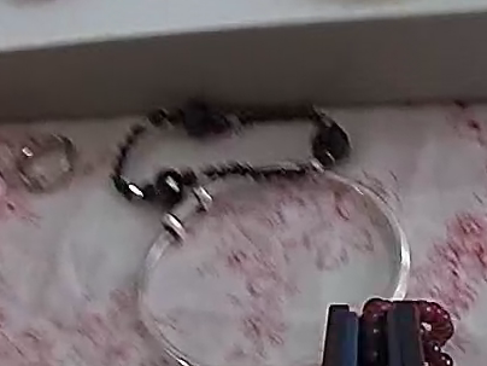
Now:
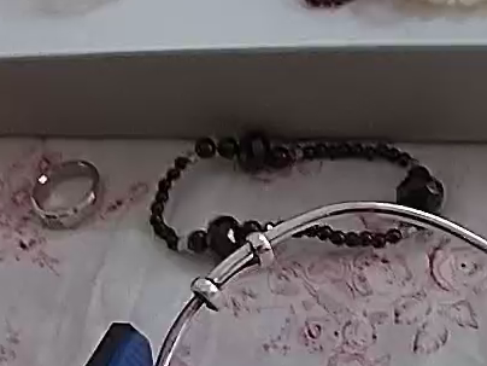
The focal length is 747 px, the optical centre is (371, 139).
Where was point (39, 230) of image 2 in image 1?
[24, 194]
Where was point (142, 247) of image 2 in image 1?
[105, 200]
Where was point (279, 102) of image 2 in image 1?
[215, 76]
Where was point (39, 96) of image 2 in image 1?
[23, 82]
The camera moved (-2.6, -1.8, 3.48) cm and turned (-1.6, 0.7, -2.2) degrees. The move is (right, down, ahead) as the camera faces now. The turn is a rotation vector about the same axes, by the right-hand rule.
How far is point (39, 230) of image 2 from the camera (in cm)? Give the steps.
Match in image 1: (24, 194)
Lens distortion: too large to triangulate
Depth ≈ 19.1 cm
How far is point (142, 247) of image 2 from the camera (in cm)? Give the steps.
Match in image 1: (105, 200)
Lens distortion: too large to triangulate
Depth ≈ 18.3 cm
